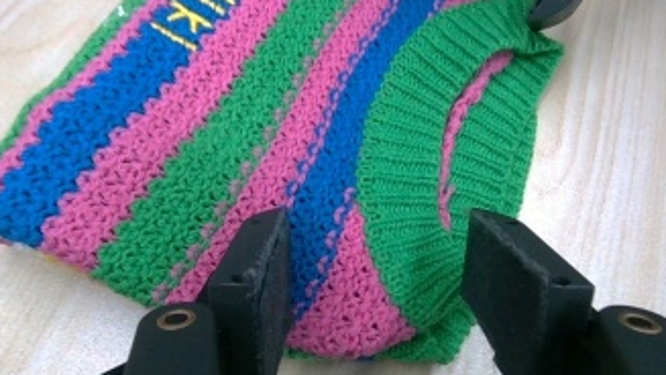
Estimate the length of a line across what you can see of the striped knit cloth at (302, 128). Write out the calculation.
Actual size ≈ 12.3 cm
Endpoints: (80, 53), (520, 202)
Apparent size = sqrt((520 - 80)^2 + (202 - 53)^2) = 465 px
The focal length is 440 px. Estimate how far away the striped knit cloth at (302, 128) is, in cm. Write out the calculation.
Distance = focal length * actual size / apparent size = 440 * 12.3 / 465 = 11.6 cm
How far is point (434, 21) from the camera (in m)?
0.14
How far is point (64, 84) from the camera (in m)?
0.10
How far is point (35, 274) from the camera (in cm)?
11.8
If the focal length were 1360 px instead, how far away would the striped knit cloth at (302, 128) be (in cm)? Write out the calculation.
Distance = focal length * actual size / apparent size = 1360 * 12.3 / 465 = 36.0 cm
